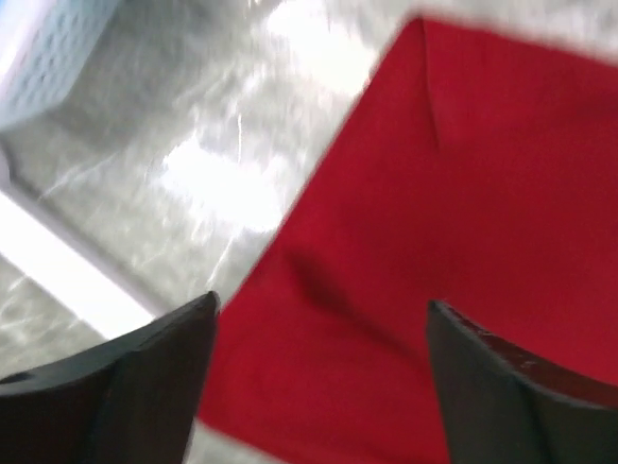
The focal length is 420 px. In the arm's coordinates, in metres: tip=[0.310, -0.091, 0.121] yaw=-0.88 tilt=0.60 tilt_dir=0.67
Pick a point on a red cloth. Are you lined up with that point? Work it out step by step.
Red cloth: at (498, 177)
Where the gripper would land if it went straight down: (326, 237)
Gap right in the image ≈ 0.101 m
Gap up in the image ≈ 0.037 m
Image right, in the arm's axes = (cos(yaw), sin(yaw)) = (cos(-0.88), sin(-0.88)) = (0.637, -0.771)
Image up, in the arm's axes = (-sin(yaw), cos(yaw)) = (0.771, 0.637)
Move = gap right · image right + gap up · image up = 0.101 · (0.637, -0.771) + 0.037 · (0.771, 0.637) = (0.093, -0.054) m
Target = tip + move = (0.310, -0.091) + (0.093, -0.054) = (0.403, -0.145) m
Distance to move = √(0.093² + (-0.054)²) = 0.108 m
Lined up (within 0.02 m)? 0.108 ≥ 0.02, so no
